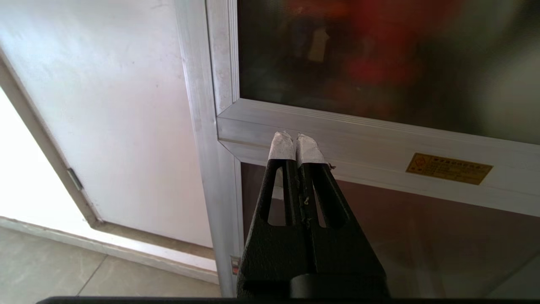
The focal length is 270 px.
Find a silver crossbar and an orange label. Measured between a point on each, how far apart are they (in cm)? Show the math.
Silver crossbar: pixel (379, 143), depth ≈ 33.1 cm
Orange label: pixel (449, 167), depth ≈ 32.6 cm
Difference in the image plane ≈ 8.8 cm
Depth difference = 33.1 - 32.6 = 0.5 cm
Total distance = √(difference in the image plane² + depth difference²) = √(8.8² + 0.5²) = 8.8 cm
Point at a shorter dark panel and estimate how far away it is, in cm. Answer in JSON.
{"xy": [400, 241], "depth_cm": 43.2}
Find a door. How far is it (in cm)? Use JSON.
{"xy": [379, 55], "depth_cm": 27.3}
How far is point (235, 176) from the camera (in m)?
0.430
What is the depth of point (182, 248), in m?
1.077
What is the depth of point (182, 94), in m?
0.629
